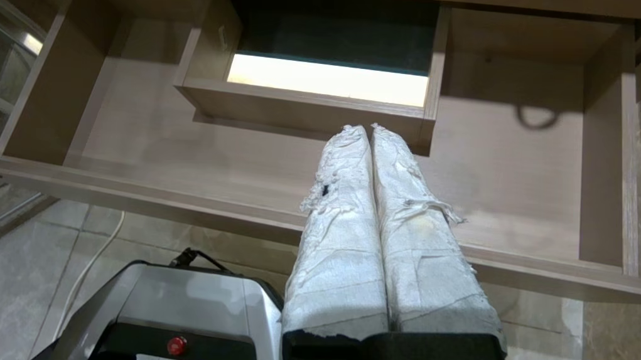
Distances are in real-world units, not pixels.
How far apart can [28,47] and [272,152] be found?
1.792 ft

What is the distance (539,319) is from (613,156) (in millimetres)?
411

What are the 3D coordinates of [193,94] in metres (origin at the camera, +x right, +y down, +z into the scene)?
(-0.211, -0.143, 0.683)

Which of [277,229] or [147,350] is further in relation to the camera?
[147,350]

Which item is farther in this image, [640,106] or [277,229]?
[640,106]

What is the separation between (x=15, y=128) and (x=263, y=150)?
408mm

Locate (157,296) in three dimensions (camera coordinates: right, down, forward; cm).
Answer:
(-27.4, 19.6, 70.5)

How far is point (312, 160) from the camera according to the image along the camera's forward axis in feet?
2.379

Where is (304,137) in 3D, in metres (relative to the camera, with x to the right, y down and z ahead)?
(-0.027, -0.076, 0.734)

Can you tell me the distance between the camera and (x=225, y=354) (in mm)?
667

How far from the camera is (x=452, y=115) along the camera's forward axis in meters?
0.709

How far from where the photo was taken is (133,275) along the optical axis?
2.365 ft

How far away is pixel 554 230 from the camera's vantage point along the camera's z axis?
0.632 metres

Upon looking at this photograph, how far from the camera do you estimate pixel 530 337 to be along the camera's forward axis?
815 mm

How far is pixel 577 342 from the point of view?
2.628 feet

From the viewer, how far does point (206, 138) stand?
0.761 m

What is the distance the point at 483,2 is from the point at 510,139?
23.6 centimetres

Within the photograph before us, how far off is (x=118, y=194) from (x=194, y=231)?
466mm

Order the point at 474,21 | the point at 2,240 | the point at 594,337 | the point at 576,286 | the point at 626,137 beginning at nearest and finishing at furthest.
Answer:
the point at 576,286 → the point at 626,137 → the point at 474,21 → the point at 594,337 → the point at 2,240

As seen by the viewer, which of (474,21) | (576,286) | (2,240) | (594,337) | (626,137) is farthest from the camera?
(2,240)

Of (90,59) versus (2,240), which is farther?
(2,240)

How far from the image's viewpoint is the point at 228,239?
97.3cm

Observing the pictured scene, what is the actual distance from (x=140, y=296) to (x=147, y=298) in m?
0.012
